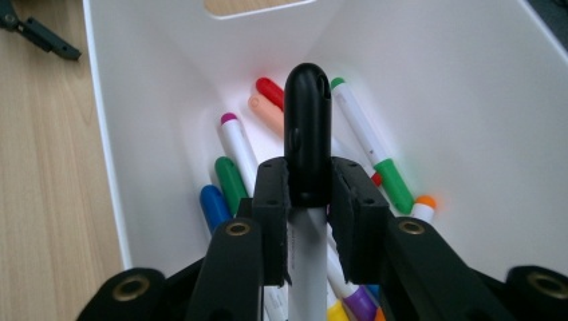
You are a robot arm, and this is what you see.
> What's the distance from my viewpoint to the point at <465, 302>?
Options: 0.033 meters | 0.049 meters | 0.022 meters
0.049 meters
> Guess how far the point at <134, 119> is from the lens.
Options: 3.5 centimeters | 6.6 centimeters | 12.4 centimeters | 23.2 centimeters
12.4 centimeters
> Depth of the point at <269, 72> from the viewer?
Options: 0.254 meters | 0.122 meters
0.254 meters
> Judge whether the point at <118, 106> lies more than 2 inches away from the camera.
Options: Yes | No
Yes
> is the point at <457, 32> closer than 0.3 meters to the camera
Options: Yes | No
Yes
